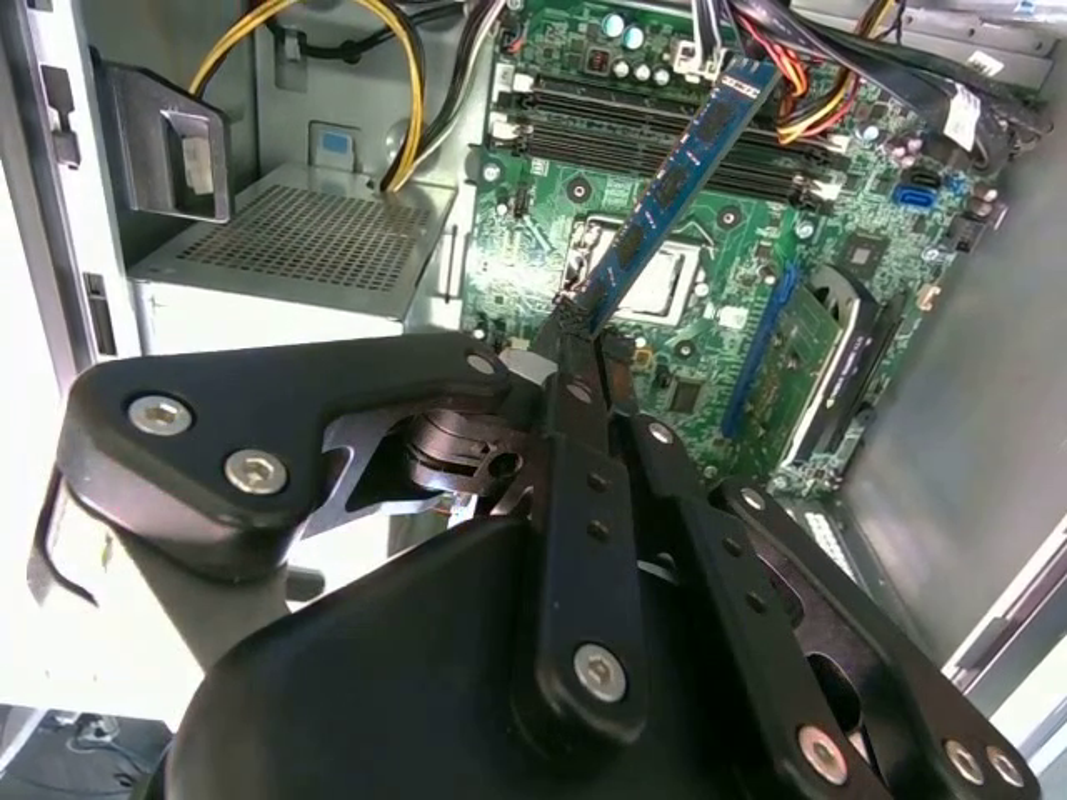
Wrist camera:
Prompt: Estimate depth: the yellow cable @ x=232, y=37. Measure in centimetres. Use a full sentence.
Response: The camera depth at the yellow cable @ x=232, y=37 is 23.6 cm.

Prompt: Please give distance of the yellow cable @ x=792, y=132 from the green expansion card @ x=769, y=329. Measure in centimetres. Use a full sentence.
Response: The distance separating the yellow cable @ x=792, y=132 and the green expansion card @ x=769, y=329 is roughly 11.8 cm.

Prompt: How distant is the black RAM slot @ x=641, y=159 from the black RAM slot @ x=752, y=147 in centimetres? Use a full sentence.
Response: The estimated distance from the black RAM slot @ x=641, y=159 to the black RAM slot @ x=752, y=147 is 5.1 cm.

